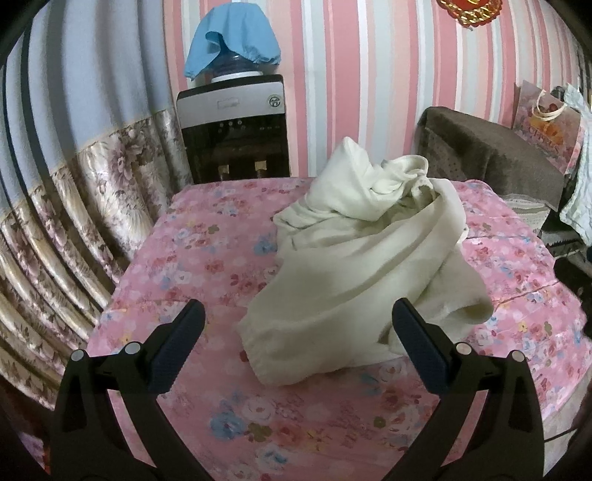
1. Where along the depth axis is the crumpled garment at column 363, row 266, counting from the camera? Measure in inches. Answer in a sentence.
The distance between the lens and the crumpled garment at column 363, row 266 is 8.8 inches.
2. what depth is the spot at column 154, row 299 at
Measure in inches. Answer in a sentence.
The estimated depth of the spot at column 154, row 299 from the camera is 12.4 inches.
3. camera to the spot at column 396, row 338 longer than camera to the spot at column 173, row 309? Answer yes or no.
No
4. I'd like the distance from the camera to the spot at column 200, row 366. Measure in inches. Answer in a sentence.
Along the camera's viewing axis, the spot at column 200, row 366 is 9.2 inches out.
